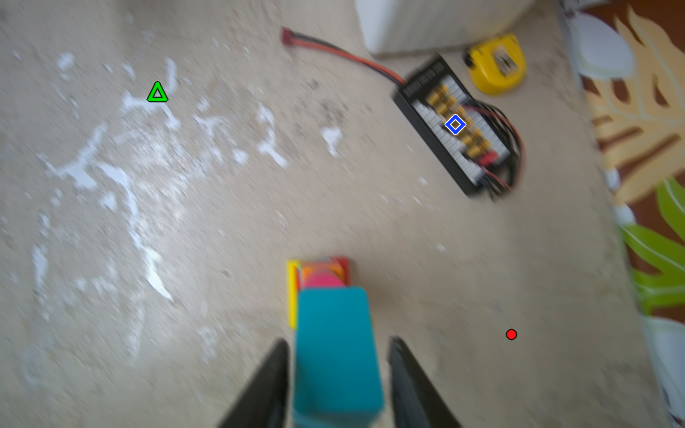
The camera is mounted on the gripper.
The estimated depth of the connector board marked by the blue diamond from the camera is 28 centimetres.
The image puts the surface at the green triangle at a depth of 25 centimetres.
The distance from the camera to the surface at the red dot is 28 centimetres.
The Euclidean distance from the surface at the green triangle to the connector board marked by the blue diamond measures 32 centimetres.
